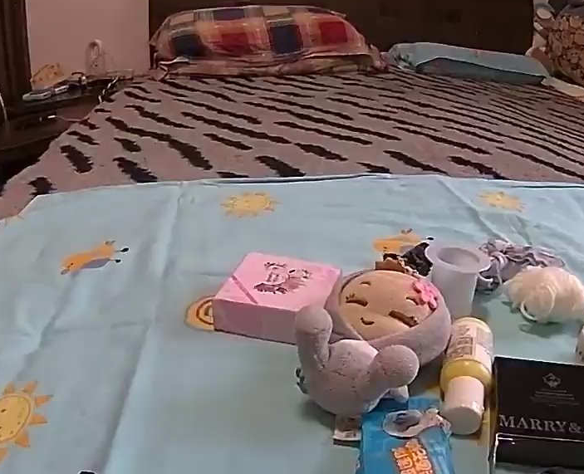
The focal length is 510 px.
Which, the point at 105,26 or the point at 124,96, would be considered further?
the point at 105,26

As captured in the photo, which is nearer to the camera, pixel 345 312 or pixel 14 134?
pixel 345 312

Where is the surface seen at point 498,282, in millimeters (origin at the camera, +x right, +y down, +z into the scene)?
(161, 32, 379)

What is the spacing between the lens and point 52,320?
1.188 feet

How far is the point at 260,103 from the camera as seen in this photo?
1.152m

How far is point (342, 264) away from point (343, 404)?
19.1 cm

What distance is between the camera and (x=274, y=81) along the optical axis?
142.5cm

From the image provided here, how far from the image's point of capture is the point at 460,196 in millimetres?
568

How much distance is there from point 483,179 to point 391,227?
0.202 meters

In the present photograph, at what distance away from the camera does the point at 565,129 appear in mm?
1037

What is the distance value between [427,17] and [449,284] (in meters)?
1.765

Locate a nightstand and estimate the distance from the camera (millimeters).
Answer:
(73,97), 1578 millimeters

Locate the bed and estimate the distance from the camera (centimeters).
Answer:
(365, 129), 88.3 centimeters

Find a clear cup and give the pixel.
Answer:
[454,276]

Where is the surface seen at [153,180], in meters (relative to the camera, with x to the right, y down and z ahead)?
(-0.179, -0.077, 0.650)

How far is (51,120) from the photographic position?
54.27 inches

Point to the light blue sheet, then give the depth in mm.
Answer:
[75, 329], 352 mm

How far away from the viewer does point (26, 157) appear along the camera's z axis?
124.5 cm

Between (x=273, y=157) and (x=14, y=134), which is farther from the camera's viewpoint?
(x=14, y=134)

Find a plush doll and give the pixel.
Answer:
(365, 337)

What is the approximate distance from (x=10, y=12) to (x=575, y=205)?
2.025 metres

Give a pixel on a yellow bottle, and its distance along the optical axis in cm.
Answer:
(467, 374), 26.5 cm

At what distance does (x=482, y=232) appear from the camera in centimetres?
48.5
